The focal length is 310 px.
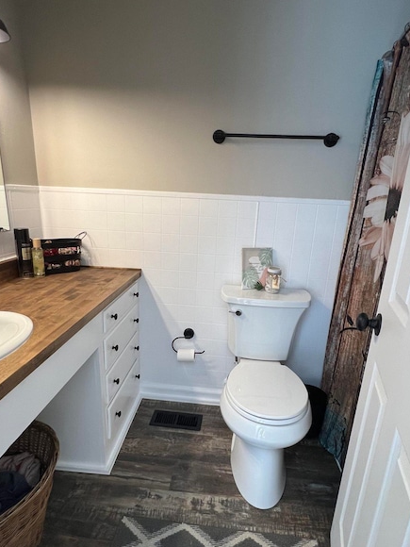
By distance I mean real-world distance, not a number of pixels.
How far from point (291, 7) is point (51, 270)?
5.52 ft

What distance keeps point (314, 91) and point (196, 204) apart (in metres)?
0.76

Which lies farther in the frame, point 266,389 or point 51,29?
point 51,29

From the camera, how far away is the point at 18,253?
5.10 ft

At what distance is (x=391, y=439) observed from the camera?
66cm

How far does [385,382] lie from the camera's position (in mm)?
774

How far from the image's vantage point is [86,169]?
171cm

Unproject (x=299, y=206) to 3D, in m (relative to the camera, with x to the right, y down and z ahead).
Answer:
(0.49, -0.34, 1.64)

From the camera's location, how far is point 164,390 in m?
1.94

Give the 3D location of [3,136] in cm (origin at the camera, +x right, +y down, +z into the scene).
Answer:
(-93, -63, 147)

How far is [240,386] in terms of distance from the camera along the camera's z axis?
51.7 inches

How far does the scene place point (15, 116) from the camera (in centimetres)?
155

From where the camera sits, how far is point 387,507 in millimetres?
634

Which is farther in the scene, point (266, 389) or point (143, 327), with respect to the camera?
point (143, 327)

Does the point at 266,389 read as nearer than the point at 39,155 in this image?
Yes

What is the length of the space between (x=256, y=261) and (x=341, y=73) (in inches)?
37.5

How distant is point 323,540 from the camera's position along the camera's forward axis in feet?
3.74

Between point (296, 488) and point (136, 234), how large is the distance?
1481 mm

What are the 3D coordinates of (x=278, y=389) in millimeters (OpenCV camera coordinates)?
(311, 495, 1302)

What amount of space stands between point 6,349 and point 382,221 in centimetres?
144

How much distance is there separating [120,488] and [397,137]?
1860 mm
